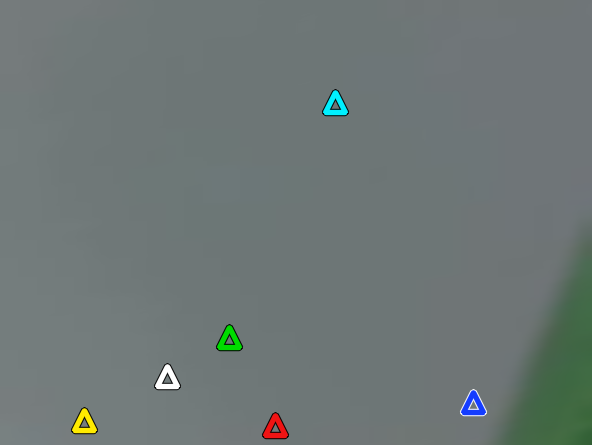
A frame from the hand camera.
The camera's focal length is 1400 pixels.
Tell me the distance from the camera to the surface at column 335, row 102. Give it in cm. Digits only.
30.6
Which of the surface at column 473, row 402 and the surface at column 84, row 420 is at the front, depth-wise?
surface at column 473, row 402
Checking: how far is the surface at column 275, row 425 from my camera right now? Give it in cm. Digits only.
32.4
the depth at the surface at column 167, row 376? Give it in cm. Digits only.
34.2
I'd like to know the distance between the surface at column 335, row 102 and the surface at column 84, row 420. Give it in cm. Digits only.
11.3
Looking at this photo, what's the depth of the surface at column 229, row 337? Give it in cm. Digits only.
32.9
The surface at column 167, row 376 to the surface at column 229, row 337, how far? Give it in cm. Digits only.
2.3
